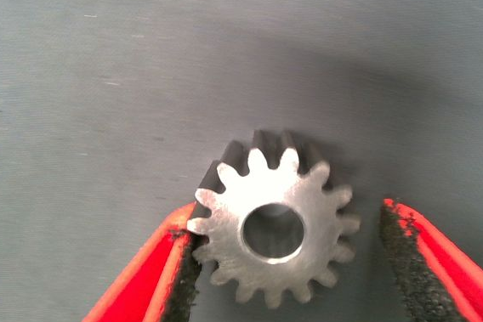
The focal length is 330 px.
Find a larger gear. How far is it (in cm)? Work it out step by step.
Pixel: (281, 185)
Edge pixels: (235, 279), (322, 160)
Apparent size = sqrt((322 - 235)**2 + (279 - 160)**2) = 147 px
Actual size ~ 3.5 cm
Distance = focal length * actual size / apparent size = 330 * 3.5 / 147 = 7.9 cm
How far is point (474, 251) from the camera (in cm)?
10.4
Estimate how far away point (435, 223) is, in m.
0.103
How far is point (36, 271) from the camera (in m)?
0.109
